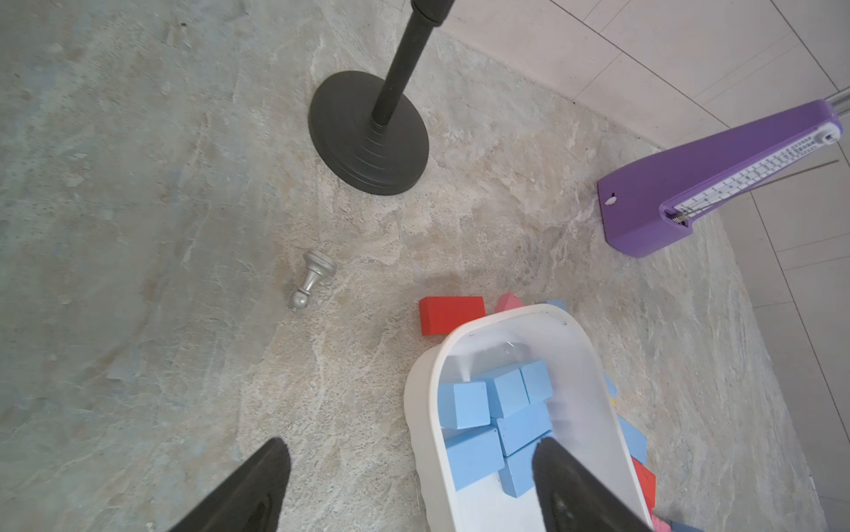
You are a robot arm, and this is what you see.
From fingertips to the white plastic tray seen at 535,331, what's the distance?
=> From the end effector fingertips to the white plastic tray seen at 535,331 it is 19.8 centimetres.
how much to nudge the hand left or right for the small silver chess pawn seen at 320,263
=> Relative to the jaws, the side-to-side position of the small silver chess pawn seen at 320,263 is 6.3 centimetres to the left.
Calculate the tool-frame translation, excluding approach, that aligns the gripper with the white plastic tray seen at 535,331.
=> The in-plane displacement from the gripper axis to the white plastic tray seen at 535,331 amounts to 10.9 centimetres to the right and 6.8 centimetres down.
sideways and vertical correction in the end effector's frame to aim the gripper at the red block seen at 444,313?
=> To line the gripper up with the red block seen at 444,313 in its own frame, it should move 2.6 centimetres to the right and 4.5 centimetres down.
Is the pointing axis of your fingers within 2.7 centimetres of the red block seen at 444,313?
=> no
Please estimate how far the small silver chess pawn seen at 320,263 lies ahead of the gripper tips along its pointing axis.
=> Along where the gripper points, the separation between its tips and the small silver chess pawn seen at 320,263 is 12.3 centimetres.
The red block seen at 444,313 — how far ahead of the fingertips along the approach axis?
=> The axial distance from the jaws to the red block seen at 444,313 is 14.3 centimetres.
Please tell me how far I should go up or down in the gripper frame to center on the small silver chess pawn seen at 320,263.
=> In the wrist view, the vertical jog that puts the tool tip in line with the small silver chess pawn seen at 320,263 is 0.6 centimetres up.
